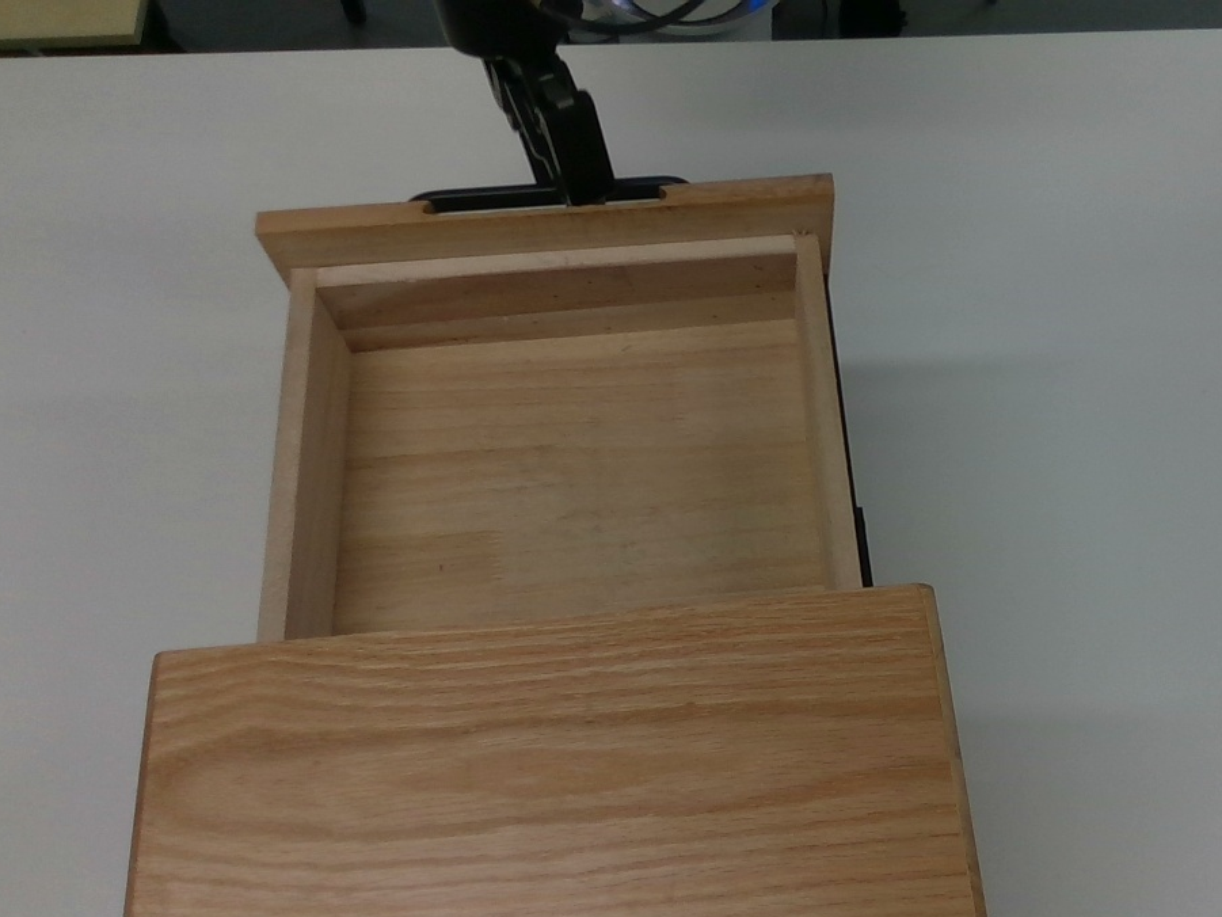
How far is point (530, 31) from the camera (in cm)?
61.3
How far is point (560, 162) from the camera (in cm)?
63.4
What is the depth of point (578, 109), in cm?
61.8
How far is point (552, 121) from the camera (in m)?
0.62
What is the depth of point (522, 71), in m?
0.63
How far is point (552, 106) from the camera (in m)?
0.61
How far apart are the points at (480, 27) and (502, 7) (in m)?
0.02
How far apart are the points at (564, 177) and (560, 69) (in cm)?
5.4
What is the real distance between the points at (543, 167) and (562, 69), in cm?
12.1
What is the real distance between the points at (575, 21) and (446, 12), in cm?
6.5
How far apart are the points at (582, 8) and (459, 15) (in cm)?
6.5
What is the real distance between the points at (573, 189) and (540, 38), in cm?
7.6
